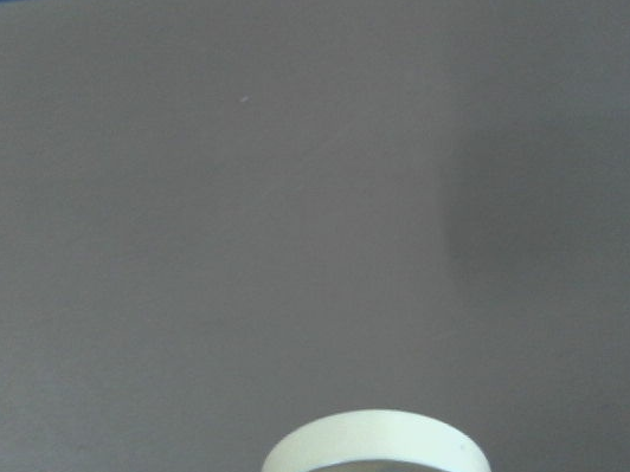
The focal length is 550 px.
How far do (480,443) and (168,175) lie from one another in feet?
0.635

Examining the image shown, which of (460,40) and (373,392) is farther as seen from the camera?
(373,392)

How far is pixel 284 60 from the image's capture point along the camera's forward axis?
0.242 meters

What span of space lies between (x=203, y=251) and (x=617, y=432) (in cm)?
21.9

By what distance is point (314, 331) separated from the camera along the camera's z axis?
25.8 cm

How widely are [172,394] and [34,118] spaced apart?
138 mm

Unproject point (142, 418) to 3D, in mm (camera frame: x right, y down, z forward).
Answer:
(-81, 86, 263)

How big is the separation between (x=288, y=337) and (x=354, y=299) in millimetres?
36

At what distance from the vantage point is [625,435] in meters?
0.265

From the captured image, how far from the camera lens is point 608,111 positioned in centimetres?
24.5

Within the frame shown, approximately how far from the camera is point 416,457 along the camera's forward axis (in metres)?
0.114

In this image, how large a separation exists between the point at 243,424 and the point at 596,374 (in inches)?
6.75

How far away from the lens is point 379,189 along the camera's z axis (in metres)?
0.249

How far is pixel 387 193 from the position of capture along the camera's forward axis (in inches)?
9.83

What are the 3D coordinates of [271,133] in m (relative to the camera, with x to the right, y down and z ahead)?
(-0.019, -0.046, 0.246)

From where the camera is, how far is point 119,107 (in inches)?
9.63

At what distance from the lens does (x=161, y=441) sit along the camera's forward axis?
0.868 feet

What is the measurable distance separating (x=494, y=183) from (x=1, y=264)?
226 millimetres

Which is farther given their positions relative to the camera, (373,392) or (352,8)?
(373,392)

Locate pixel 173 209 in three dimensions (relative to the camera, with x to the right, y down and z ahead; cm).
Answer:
(-6.3, -1.2, 25.0)

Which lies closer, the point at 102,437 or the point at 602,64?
the point at 602,64
